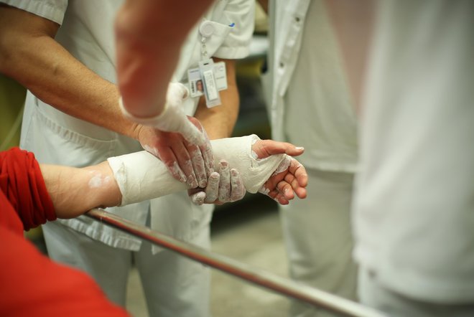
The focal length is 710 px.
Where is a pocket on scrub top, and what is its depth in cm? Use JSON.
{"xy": [64, 143], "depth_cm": 122.3}
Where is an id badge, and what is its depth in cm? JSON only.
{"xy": [208, 81], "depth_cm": 125.7}
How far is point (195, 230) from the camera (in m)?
1.32
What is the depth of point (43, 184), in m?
1.09
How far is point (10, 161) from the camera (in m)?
1.07
